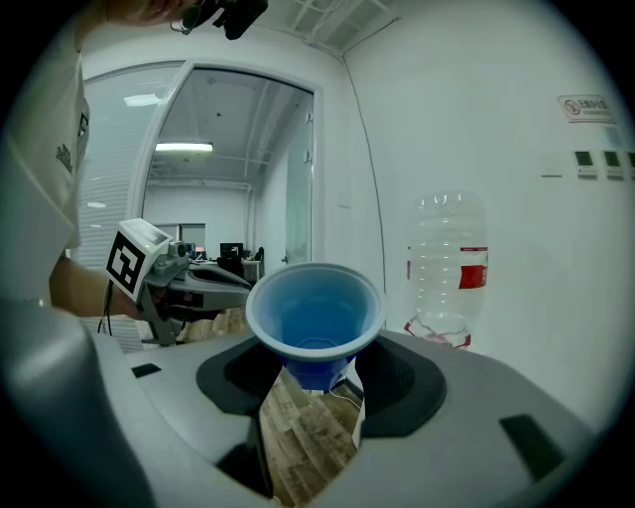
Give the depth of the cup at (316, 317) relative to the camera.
115 millimeters
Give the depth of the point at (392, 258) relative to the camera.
722 millimeters
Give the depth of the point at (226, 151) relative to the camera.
2893 millimeters
